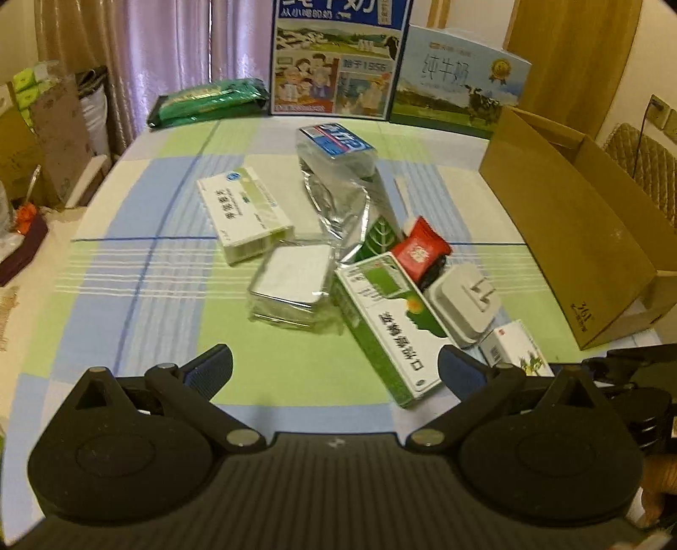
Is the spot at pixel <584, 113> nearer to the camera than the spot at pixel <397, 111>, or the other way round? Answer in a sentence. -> Of the spot at pixel <397, 111> and the spot at pixel <584, 113>, nearest the camera position is the spot at pixel <397, 111>.
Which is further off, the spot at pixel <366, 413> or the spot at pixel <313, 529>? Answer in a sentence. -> In terms of distance to the camera, between the spot at pixel <366, 413> and the spot at pixel <313, 529> the larger belongs to the spot at pixel <366, 413>.
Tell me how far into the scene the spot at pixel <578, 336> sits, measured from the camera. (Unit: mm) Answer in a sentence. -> The camera is separated from the spot at pixel <578, 336> by 269 millimetres.
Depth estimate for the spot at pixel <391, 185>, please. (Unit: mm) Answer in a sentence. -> Along the camera's viewing axis, the spot at pixel <391, 185> is 407 millimetres out.
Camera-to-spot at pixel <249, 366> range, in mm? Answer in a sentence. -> From the viewpoint of this photo, the spot at pixel <249, 366> is 228 millimetres away.
